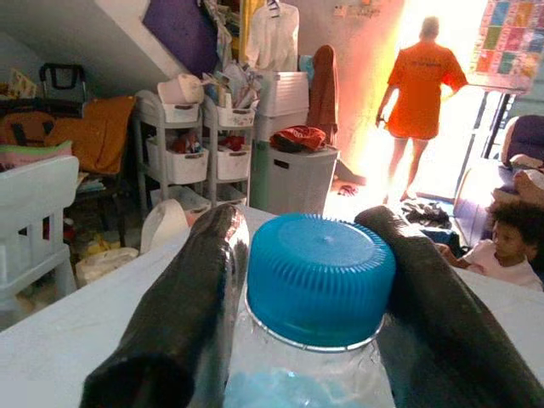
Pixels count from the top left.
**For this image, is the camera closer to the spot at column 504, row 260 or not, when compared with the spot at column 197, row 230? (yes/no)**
No.

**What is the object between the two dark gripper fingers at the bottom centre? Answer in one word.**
Bottle

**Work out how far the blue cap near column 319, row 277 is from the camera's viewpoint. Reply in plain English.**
Depth: 6cm.

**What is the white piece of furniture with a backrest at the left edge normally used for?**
It is normally used for sitting on.

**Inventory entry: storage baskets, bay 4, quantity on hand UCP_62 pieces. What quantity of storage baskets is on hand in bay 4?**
The quantity on hand is UCP_62 pieces.

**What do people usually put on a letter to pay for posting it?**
A postage stamp

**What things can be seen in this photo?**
There is a clear bottle with a blue cap, a white table, a white chair, shelves with baskets, a grey bin, a person in an orange shirt and a child.

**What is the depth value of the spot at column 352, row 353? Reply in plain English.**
7cm, roughly.

